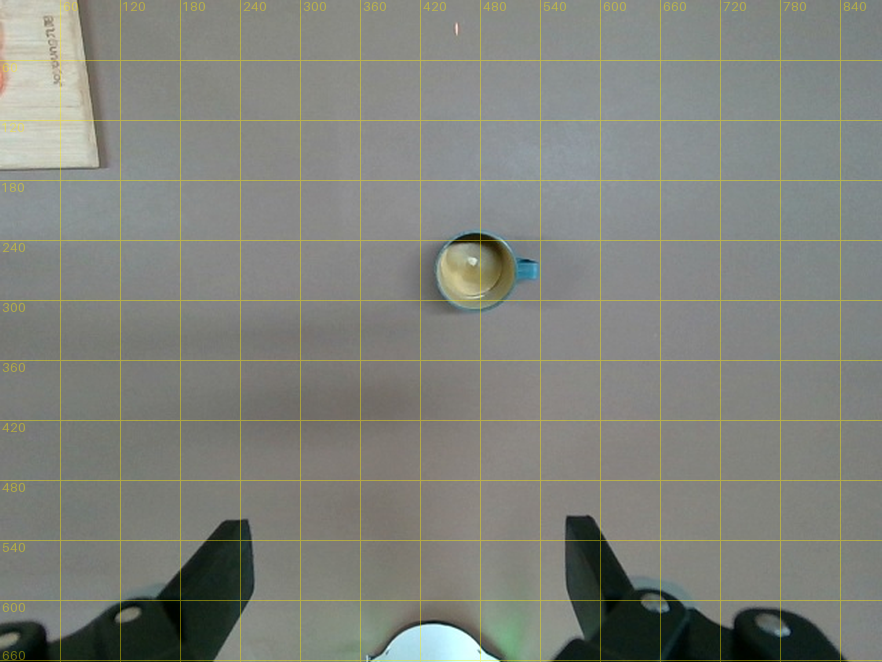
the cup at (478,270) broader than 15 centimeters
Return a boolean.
False
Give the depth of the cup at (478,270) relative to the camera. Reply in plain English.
Roughly 62.5 centimeters.
